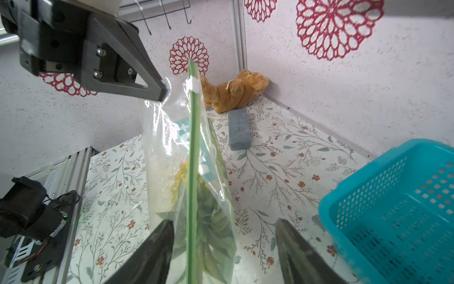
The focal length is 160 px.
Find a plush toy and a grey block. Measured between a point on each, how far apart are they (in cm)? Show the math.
Plush toy: pixel (229, 96), depth: about 58.3 cm
Grey block: pixel (238, 121), depth: about 53.8 cm
Offset across the image: about 9.7 cm
Depth offset = 58.3 - 53.8 = 4.5 cm
Distance = sqrt(offset across the image^2 + depth offset^2) = sqrt(9.7^2 + 4.5^2) = 10.7 cm
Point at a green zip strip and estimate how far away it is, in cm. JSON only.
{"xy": [193, 68], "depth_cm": 14.0}
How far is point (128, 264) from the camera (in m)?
0.063
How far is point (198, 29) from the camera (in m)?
0.623
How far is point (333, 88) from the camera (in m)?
0.450
